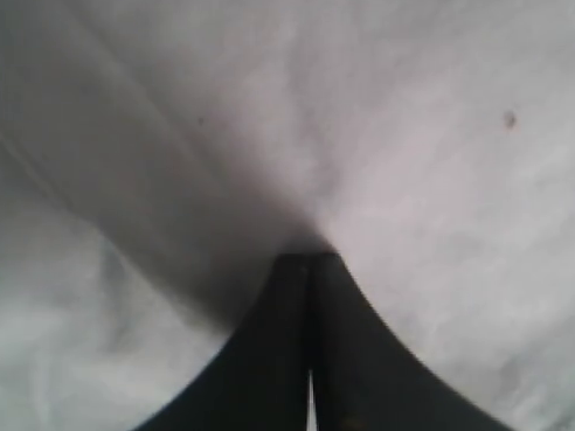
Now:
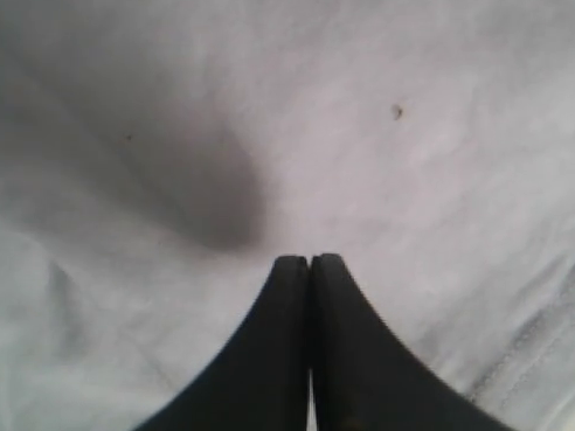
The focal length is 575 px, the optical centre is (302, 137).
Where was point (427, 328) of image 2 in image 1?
[507, 359]
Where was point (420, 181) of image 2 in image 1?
[519, 199]
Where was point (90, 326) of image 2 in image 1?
[141, 322]
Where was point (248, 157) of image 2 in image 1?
[328, 155]
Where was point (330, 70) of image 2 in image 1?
[431, 64]
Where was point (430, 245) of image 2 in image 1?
[521, 271]
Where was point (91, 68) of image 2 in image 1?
[164, 42]
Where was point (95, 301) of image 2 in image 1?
[148, 297]
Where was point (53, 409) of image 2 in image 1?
[96, 404]
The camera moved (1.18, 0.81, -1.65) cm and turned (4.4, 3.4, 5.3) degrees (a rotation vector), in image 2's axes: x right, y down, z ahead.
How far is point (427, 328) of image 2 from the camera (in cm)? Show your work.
Match in image 1: (507, 359)
Lens distortion: small
With the camera's turn undone = (507, 359) rotated by (-4.4, -3.4, -5.3) degrees = (497, 387)
Disparity in x = 497 - 427 = 70 px
Pixels from centre = 497 - 302 = 195 px
Depth = (focal length · move right - pixels from centre · move ahead) / disparity = (575 · 1.18 - 195 · (-1.65)) / 70 = (678.5 - (-321.75)) / 70 = 1000.25 / 70 = 14.3 cm
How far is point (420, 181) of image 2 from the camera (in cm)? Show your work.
Match in image 1: (519, 199)
Lens distortion: small
With the camera's turn undone = (519, 199) rotated by (-4.4, -3.4, -5.3) degrees = (490, 224)
Disparity in x = 490 - 420 = 70 px
Pixels from centre = 490 - 302 = 188 px
Depth = (focal length · move right - pixels from centre · move ahead) / disparity = (575 · 1.18 - 188 · (-1.65)) / 70 = (678.5 - (-310.2)) / 70 = 988.7 / 70 = 14.1 cm
